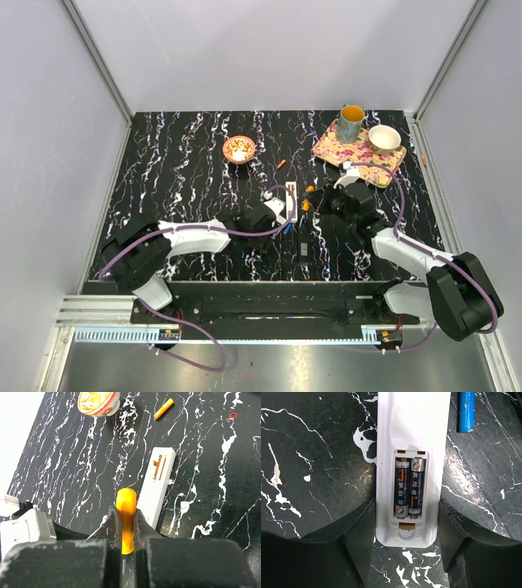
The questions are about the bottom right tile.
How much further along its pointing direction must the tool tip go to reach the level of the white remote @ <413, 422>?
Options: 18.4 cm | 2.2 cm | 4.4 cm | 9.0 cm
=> 2.2 cm
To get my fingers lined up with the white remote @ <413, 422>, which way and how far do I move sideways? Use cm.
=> Right by 0.4 cm
